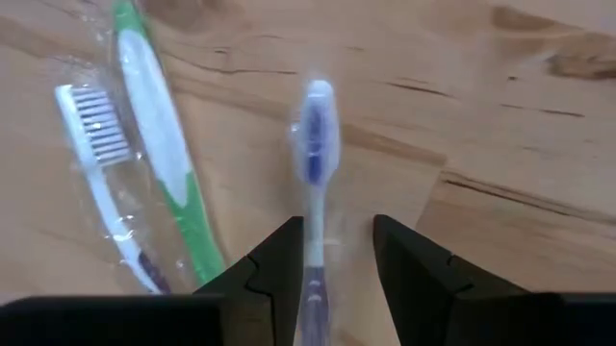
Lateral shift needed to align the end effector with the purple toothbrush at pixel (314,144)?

1.0 cm left.

